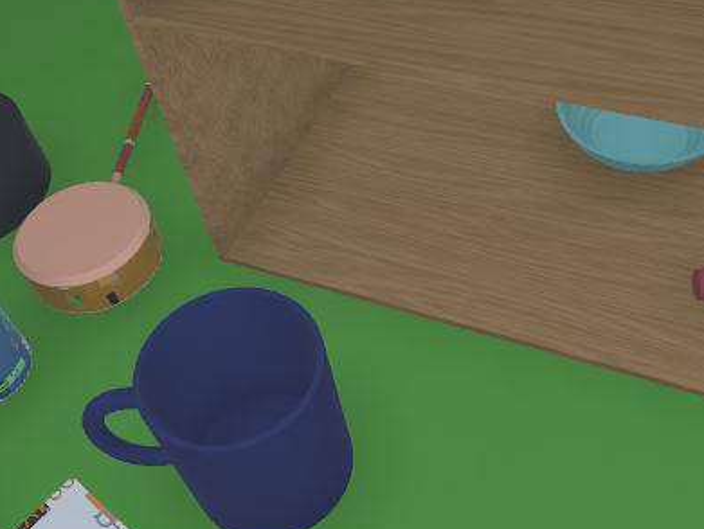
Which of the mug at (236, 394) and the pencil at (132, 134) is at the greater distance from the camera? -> That would be the pencil.
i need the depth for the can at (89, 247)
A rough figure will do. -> Maybe 51 cm.
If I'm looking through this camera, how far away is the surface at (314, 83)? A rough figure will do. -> 59 cm.
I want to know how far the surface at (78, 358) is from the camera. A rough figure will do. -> 51 cm from the camera.
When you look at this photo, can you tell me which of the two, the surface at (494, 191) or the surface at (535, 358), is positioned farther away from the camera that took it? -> Farther: the surface at (494, 191)
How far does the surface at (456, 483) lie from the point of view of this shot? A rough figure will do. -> The camera is 43 cm from the surface at (456, 483).
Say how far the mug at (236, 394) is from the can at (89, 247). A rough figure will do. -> Approximately 14 cm.
